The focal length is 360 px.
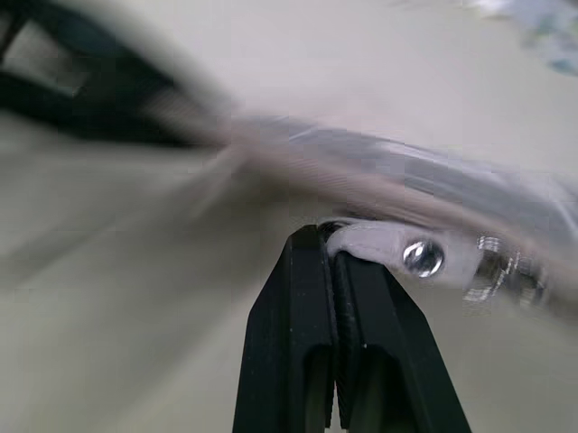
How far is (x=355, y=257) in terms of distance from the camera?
7.1cm

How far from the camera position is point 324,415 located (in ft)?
0.199

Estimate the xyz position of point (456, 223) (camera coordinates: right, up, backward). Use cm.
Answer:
(3.7, -0.2, -7.7)

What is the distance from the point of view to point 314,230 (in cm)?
7.7

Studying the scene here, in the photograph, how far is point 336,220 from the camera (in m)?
0.077

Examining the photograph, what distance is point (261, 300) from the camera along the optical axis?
6.6cm

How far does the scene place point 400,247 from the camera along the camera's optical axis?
0.073m

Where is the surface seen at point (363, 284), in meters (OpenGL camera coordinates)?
(0.015, -0.013, -0.066)

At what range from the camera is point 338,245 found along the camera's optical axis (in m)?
0.072

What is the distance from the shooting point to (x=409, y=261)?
0.073 meters

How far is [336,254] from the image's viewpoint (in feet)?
0.235
